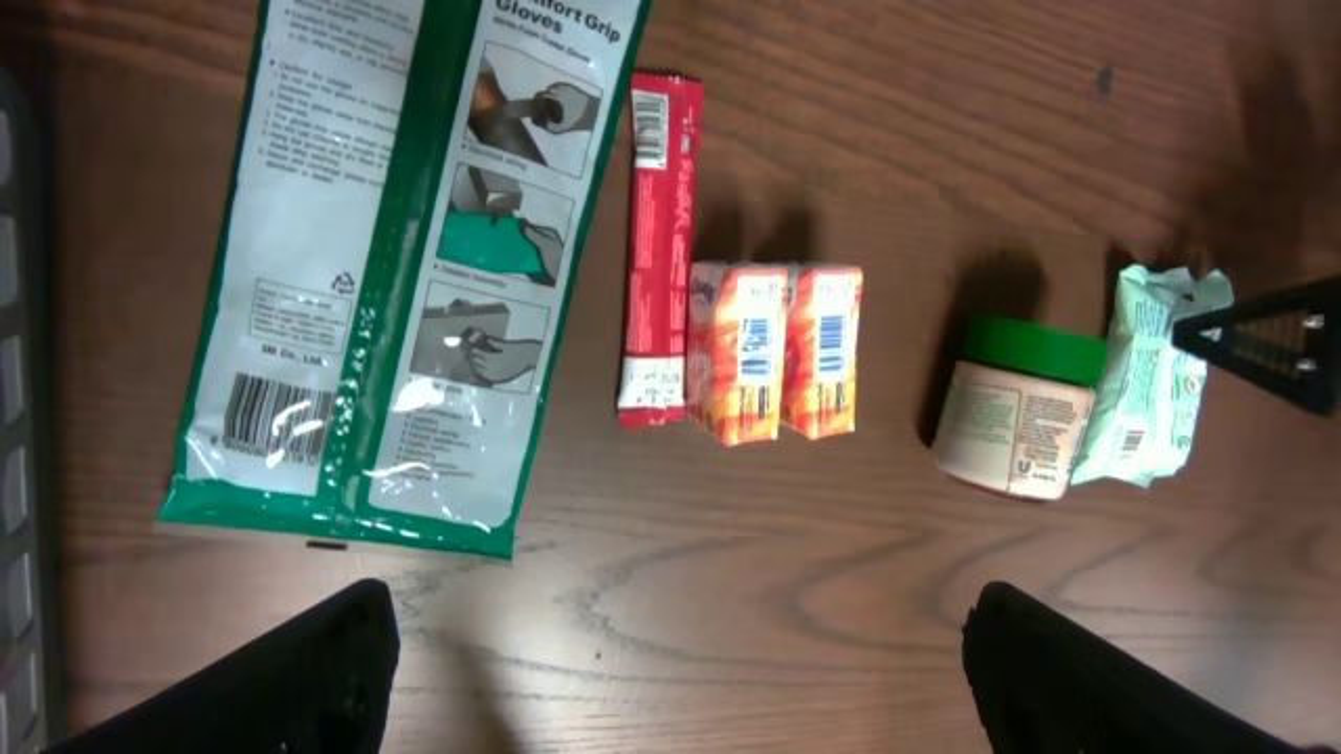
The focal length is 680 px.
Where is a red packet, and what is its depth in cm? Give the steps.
Pixel: (667, 95)
Edge pixels: (654, 423), (668, 73)
Size in pixels = √((668 - 654)² + (423 - 73)²) = 350 px
Real size ≈ 15.6 cm
Depth = focal length · real size / size in pixels = 680 · 15.6 / 350 = 30.3 cm
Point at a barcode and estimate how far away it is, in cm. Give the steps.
Pixel: (277, 417)
Edge pixels: (268, 457), (284, 383)
Size in pixels = √((284 - 268)² + (457 - 383)²) = 76 px
Real size ≈ 3.0 cm
Depth = focal length · real size / size in pixels = 680 · 3.0 / 76 = 26.8 cm
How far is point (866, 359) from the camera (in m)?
0.360
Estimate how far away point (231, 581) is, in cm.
28.7
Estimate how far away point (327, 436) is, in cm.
27.2
